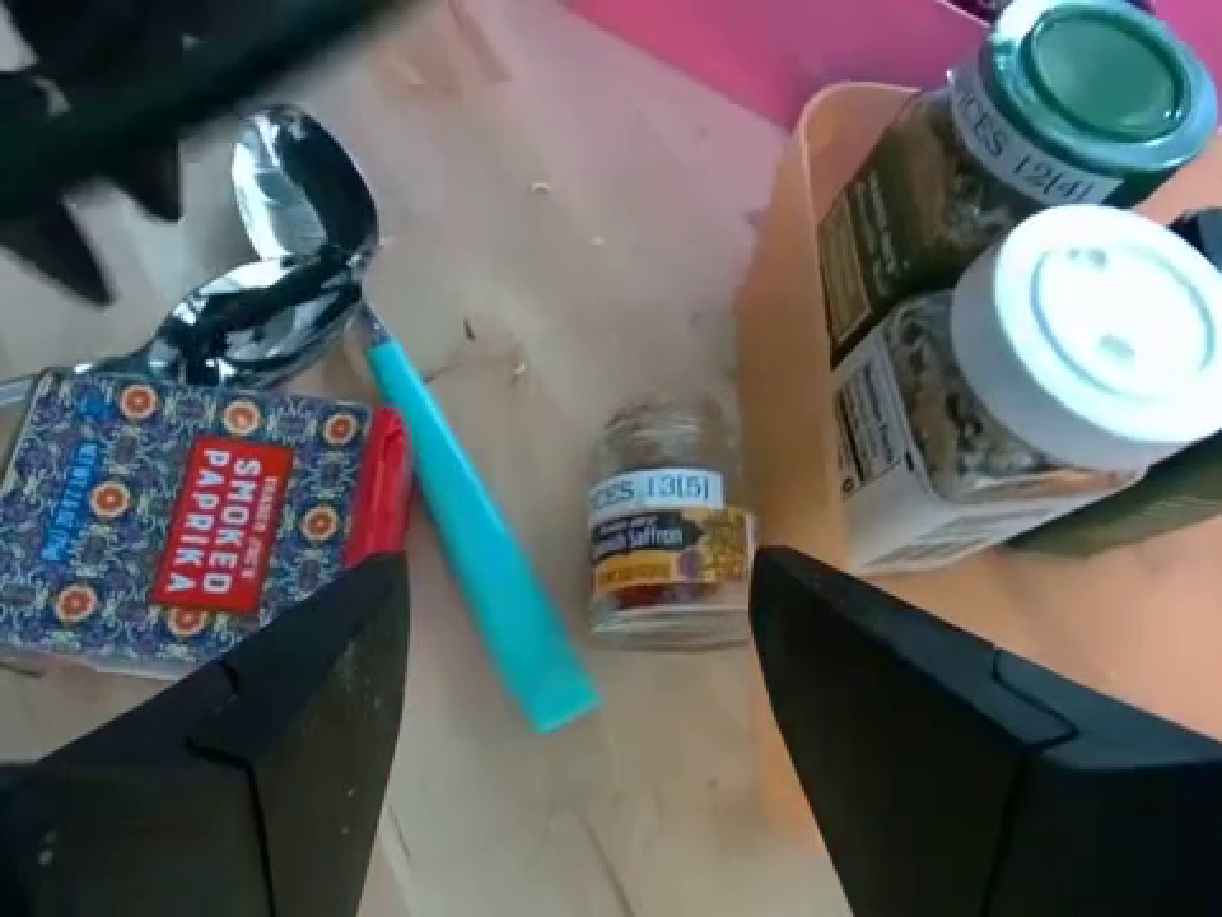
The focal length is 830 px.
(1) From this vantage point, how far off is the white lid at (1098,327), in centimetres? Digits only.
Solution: 13
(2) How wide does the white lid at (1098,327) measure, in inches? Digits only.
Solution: 2
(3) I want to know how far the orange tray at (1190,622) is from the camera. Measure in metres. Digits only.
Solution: 0.23
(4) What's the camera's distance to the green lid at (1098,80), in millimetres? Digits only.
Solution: 156
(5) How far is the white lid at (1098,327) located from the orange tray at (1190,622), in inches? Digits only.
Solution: 6
